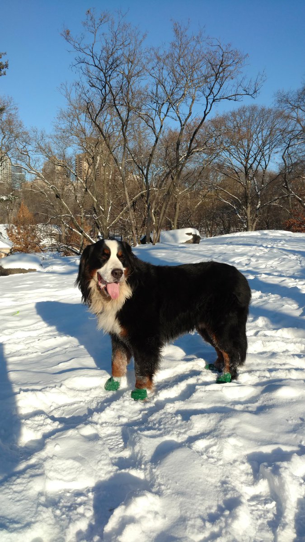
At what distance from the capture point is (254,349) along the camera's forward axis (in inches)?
170

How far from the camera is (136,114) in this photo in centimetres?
1839

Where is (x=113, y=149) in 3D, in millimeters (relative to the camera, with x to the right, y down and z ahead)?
(-2600, -8054, 21578)

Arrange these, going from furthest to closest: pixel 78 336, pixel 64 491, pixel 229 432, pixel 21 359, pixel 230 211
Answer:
pixel 230 211 > pixel 78 336 > pixel 21 359 > pixel 229 432 > pixel 64 491

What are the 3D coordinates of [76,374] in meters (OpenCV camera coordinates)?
(-0.85, 1.15, 3.62)

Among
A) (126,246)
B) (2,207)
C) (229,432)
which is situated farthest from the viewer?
(2,207)

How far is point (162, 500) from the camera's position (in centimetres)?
198

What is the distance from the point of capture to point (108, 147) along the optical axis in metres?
18.6

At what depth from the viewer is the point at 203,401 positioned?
3010mm

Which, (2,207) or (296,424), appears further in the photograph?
(2,207)

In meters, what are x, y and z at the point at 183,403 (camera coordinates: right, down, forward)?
(0.28, 1.22, 3.01)

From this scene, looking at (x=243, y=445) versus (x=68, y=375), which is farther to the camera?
(x=68, y=375)

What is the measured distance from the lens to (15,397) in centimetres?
311

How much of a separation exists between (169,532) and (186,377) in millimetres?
1822

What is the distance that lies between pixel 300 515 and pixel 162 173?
25.4 metres

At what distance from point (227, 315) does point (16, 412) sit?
228 cm

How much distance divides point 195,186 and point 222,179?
4254 millimetres

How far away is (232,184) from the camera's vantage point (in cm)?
3653

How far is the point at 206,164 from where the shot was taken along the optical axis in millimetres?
23297

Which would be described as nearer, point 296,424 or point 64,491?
point 64,491

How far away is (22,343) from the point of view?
4762 mm

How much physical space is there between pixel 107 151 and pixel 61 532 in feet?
77.4

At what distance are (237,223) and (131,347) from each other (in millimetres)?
42481
